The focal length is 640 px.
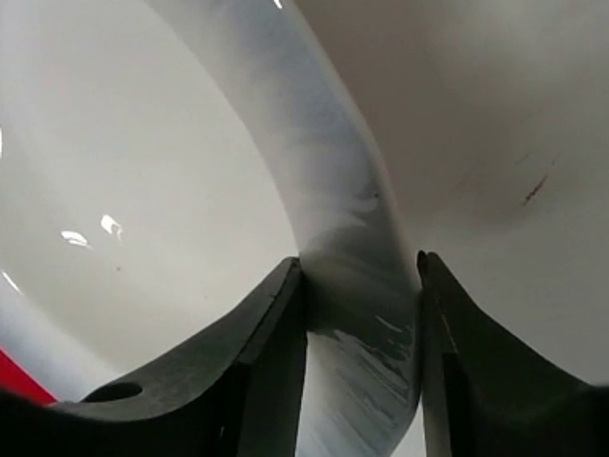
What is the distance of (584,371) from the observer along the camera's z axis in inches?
6.75

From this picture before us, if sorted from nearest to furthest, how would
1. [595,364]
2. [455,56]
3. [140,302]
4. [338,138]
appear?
[338,138], [455,56], [595,364], [140,302]

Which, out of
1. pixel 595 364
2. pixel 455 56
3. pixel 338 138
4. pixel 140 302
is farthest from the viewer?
pixel 140 302

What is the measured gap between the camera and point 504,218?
157 millimetres

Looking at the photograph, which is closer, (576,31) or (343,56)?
(576,31)

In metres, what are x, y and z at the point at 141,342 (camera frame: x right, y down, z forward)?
(-0.052, 0.037, 0.218)

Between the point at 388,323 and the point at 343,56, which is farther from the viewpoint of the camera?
the point at 343,56

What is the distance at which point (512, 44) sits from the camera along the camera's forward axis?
13.2cm

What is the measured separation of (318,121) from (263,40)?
17 mm

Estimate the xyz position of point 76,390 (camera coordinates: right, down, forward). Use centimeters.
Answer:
(-7.7, 5.5, 23.0)

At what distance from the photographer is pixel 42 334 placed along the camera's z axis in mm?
227

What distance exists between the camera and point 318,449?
0.505ft

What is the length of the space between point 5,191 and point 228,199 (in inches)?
3.18

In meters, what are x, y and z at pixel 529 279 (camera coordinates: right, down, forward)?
(0.060, 0.014, 0.164)

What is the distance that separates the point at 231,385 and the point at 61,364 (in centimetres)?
16.7

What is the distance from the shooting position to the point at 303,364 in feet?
0.39

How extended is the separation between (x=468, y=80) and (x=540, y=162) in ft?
0.09

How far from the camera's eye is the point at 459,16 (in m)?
0.14

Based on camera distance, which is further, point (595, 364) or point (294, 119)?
point (595, 364)

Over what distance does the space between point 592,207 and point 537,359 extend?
7.6 centimetres

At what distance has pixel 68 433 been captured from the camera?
4.4 cm

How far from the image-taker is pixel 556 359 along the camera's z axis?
17.3 cm

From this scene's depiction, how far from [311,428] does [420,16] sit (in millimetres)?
98
